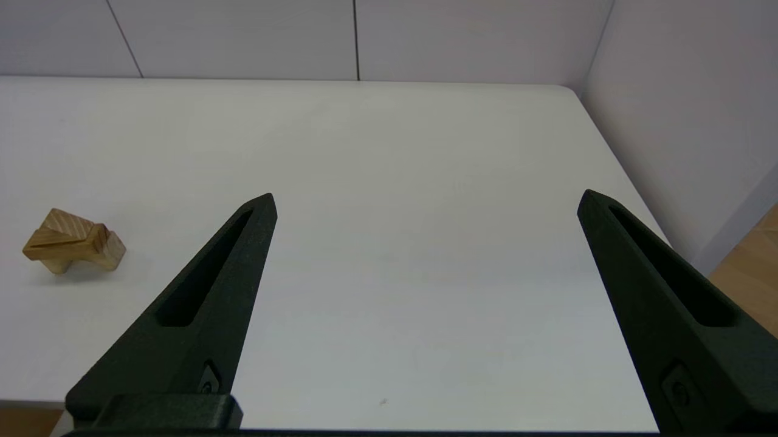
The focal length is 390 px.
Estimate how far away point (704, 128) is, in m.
0.375
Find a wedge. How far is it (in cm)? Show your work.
Location: (61, 223)
Endpoints: (40, 226), (114, 270)
Apparent size = √((114 − 40)² + (270 − 226)²) = 86 px
Actual size ≈ 7.9 cm
Distance = focal length × actual size / apparent size = 390 × 7.9 / 86 = 35.8 cm
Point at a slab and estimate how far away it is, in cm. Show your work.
Location: (92, 243)
Endpoints: (40, 225), (114, 270)
Apparent size = √((114 − 40)² + (270 − 225)²) = 87 px
Actual size ≈ 8.0 cm
Distance = focal length × actual size / apparent size = 390 × 8.0 / 87 = 35.9 cm
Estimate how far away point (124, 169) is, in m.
0.505
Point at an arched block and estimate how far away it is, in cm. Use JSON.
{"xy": [58, 264], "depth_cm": 38.5}
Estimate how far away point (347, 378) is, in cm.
30.7
